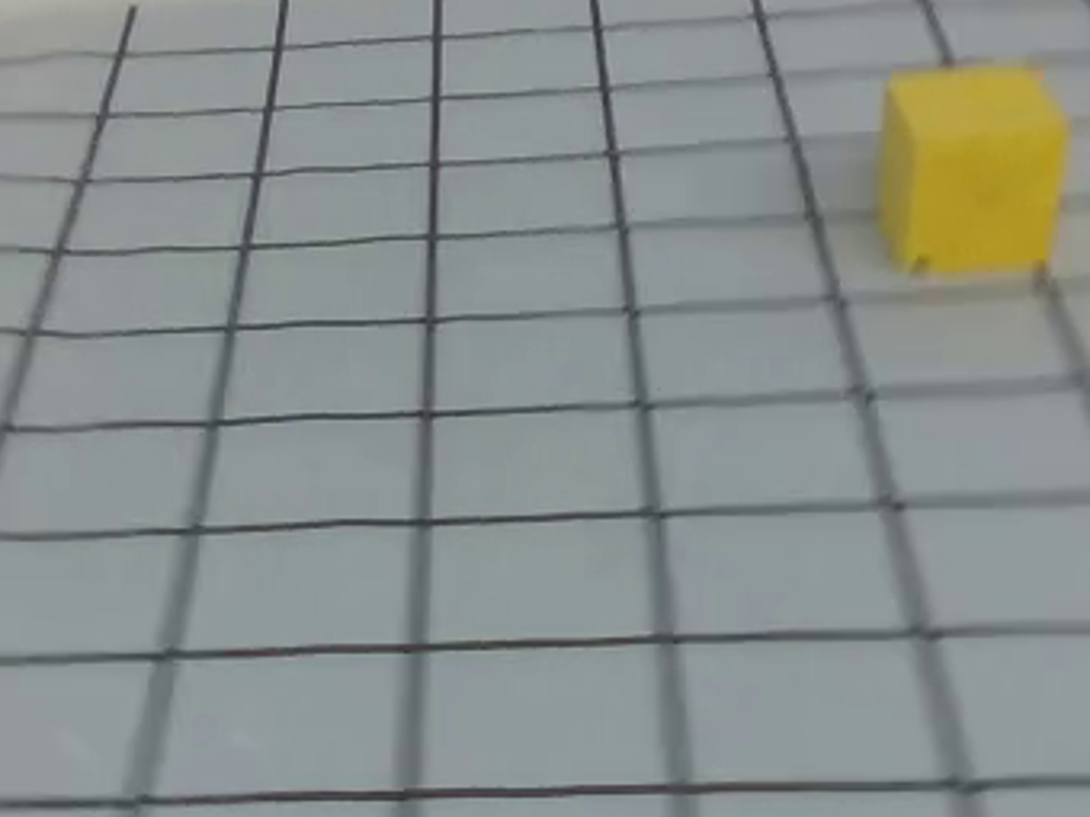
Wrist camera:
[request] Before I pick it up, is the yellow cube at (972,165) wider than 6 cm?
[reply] no
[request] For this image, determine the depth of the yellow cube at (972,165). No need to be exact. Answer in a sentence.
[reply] The yellow cube at (972,165) has a depth from the camera of 45 cm.
